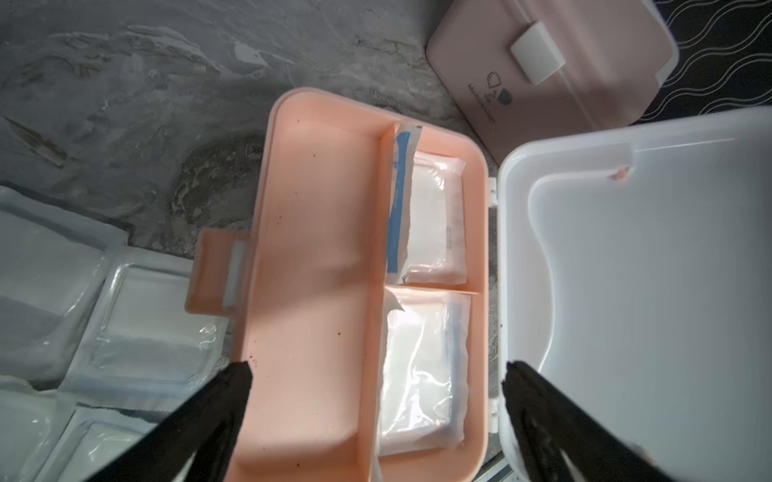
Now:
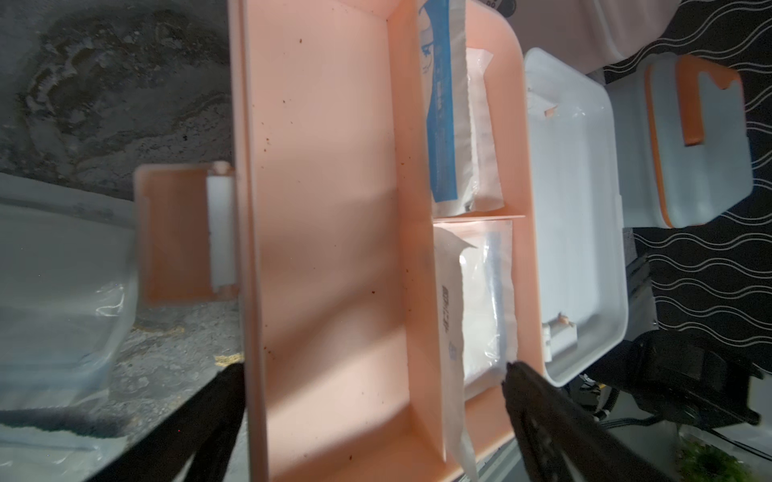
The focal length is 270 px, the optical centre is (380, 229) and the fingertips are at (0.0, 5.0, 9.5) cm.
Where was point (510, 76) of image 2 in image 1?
[477, 179]
